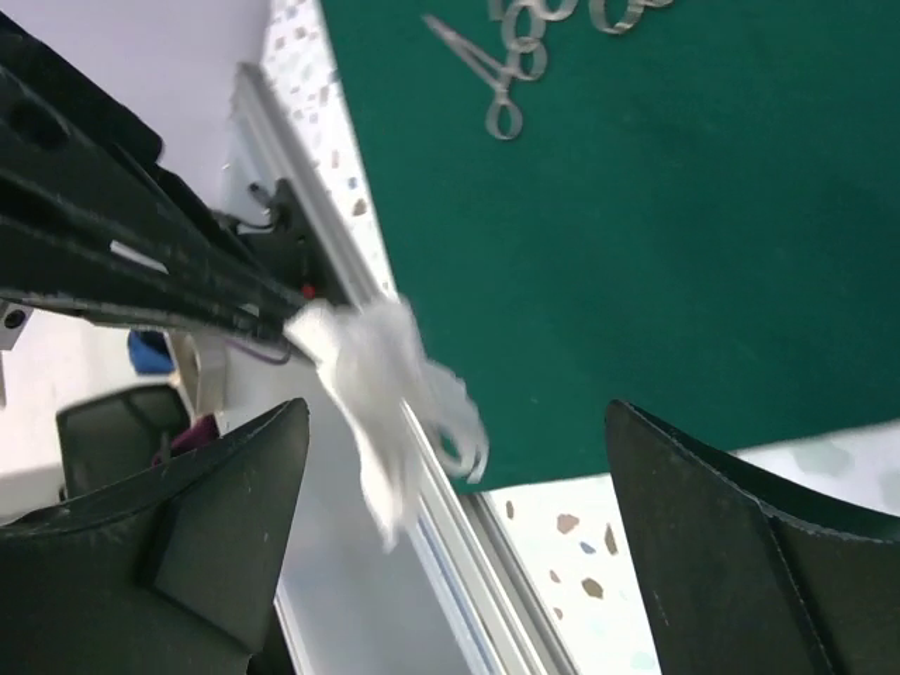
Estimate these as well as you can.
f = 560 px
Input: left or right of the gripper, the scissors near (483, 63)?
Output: right
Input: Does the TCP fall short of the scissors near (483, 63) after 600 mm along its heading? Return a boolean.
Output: False
